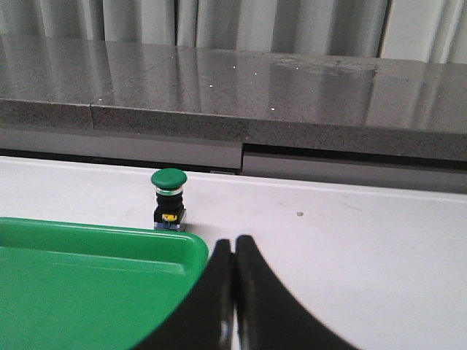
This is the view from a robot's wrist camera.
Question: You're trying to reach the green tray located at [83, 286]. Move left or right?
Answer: left

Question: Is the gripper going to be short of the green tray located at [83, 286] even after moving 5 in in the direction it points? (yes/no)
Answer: yes

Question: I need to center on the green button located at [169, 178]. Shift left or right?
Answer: left

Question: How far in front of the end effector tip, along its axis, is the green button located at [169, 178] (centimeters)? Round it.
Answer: approx. 26 cm

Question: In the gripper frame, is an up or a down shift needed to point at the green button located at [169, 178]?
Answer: down

